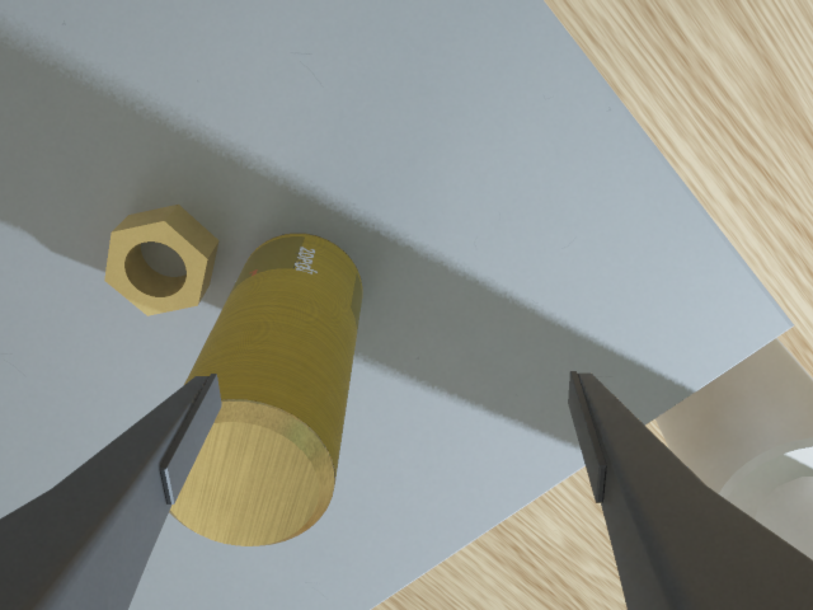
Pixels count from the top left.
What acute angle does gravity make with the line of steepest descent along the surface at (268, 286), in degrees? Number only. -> 0
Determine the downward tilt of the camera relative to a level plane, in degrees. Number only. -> 63
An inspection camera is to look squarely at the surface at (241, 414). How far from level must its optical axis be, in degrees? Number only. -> 45
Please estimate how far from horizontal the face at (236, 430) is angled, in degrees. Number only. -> 0
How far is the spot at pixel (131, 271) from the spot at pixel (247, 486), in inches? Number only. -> 5.5
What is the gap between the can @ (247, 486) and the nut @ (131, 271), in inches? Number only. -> 0.5
